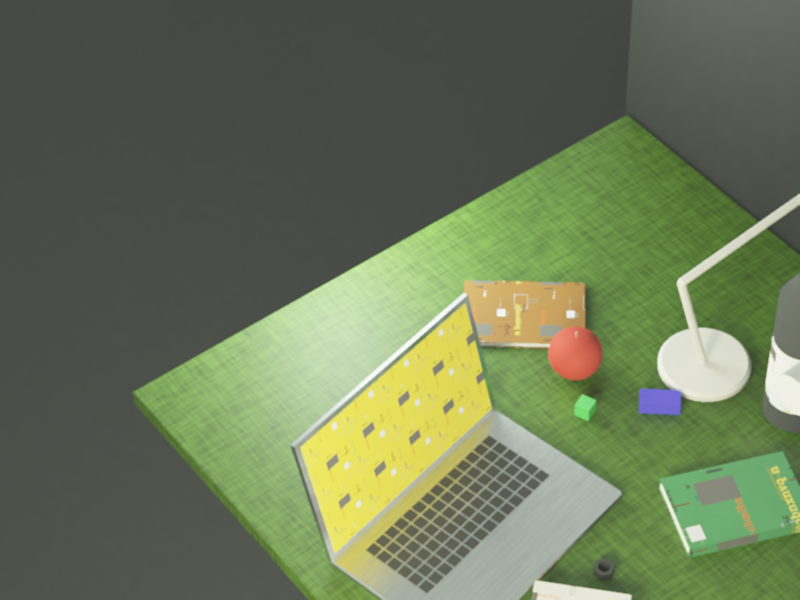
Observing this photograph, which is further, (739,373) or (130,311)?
(130,311)

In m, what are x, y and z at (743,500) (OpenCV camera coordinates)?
(0.474, 0.277, 3.095)

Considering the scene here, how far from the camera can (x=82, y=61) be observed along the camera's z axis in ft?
16.720

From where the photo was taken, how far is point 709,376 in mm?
3251

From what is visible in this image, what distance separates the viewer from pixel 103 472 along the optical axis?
4.294 meters

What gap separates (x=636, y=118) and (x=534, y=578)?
0.939m

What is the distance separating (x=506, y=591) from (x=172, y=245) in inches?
73.38

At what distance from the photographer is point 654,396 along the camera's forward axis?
3.225m

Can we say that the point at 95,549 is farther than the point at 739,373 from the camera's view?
Yes

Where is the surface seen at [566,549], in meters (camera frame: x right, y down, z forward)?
(0.227, 0.340, 3.058)

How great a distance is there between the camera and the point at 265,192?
479.6 cm

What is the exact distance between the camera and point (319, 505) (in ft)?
9.835

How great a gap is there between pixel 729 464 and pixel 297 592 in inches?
47.02

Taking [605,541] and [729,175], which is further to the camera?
[729,175]

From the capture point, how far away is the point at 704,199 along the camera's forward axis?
3.520 metres

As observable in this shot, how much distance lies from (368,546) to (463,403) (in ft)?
0.825

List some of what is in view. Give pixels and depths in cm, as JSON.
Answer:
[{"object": "nut", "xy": [603, 564], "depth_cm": 304.4}, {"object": "book", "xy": [524, 311], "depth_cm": 335.7}]

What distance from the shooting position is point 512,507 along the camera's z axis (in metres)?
3.107
